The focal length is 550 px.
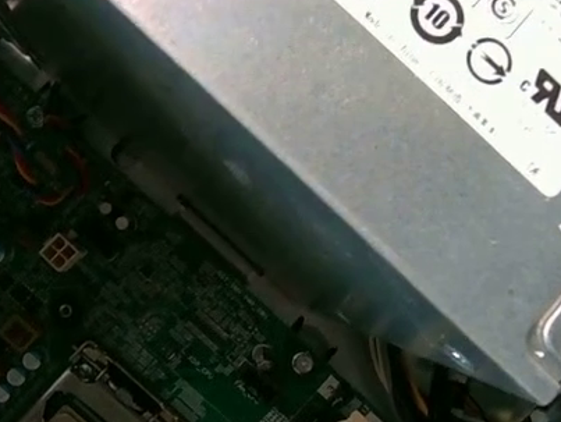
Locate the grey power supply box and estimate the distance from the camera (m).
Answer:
(359, 99), 0.066 m

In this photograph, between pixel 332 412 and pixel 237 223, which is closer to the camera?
pixel 237 223

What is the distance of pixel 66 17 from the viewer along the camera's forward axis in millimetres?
92

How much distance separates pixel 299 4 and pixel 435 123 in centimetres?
2.1

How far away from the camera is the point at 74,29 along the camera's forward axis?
9.6 cm

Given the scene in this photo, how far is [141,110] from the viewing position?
118 mm

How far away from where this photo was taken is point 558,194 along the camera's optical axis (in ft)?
0.23

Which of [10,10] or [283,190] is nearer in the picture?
[283,190]

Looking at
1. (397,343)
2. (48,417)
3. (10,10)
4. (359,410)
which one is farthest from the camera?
(359,410)

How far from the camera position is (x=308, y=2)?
0.07 meters

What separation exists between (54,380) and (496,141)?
173 millimetres

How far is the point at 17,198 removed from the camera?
0.19 meters

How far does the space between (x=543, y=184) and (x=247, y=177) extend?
4.2 cm

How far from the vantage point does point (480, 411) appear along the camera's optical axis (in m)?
0.22

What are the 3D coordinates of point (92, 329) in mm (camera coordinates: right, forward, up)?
(-68, 194, -43)

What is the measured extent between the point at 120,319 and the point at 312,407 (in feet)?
0.26

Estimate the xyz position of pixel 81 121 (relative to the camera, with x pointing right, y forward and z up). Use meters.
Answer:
(-0.076, 0.206, 0.034)

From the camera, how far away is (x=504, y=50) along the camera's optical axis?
7.0 cm
